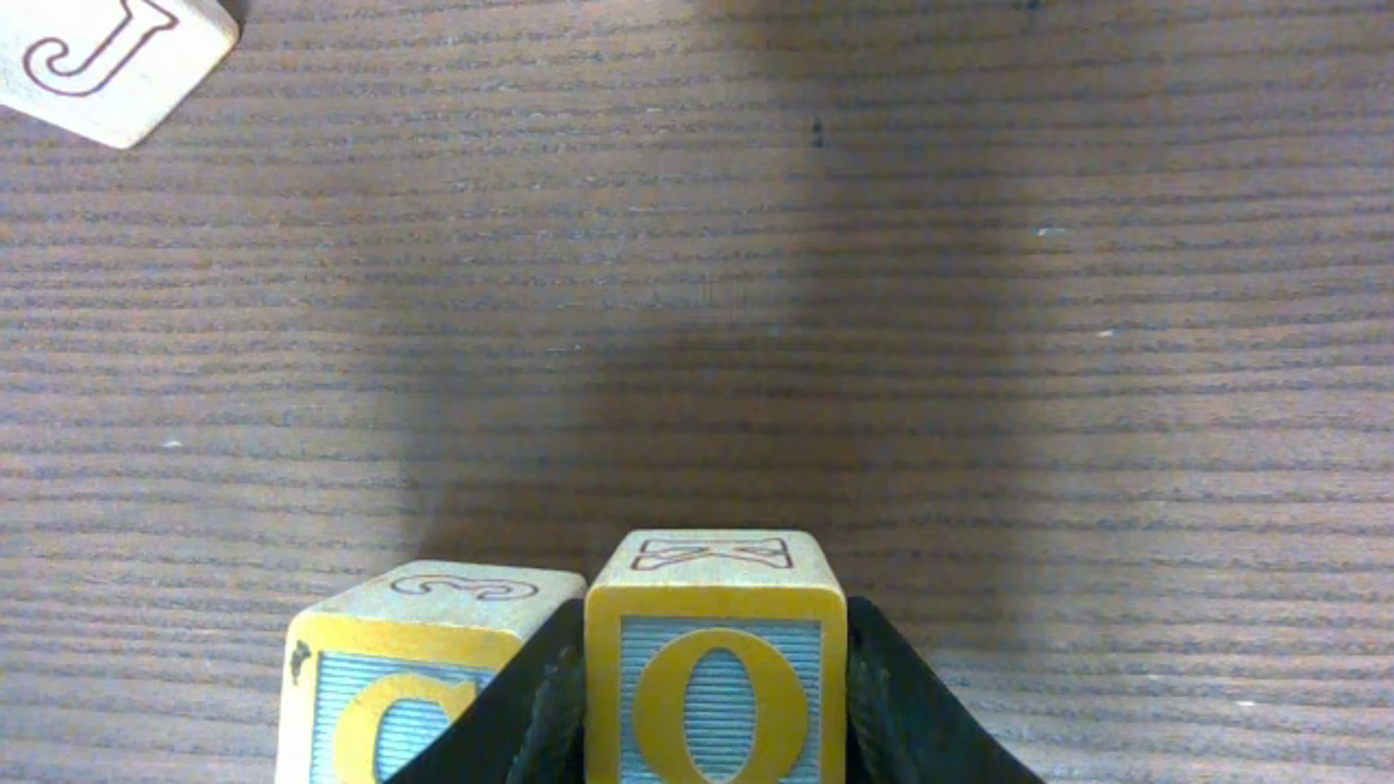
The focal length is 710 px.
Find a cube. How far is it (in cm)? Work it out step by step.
Pixel: (713, 602)
Edge pixels: (587, 657), (846, 657)
Apparent span = 846 − 587 = 259 px
True span ≈ 2.9 cm
Depth = focal length × true span ÷ apparent span = 710 × 2.9 ÷ 259 = 7.9 cm
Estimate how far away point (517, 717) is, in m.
0.07
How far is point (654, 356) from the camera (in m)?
0.11
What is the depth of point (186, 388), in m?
0.12
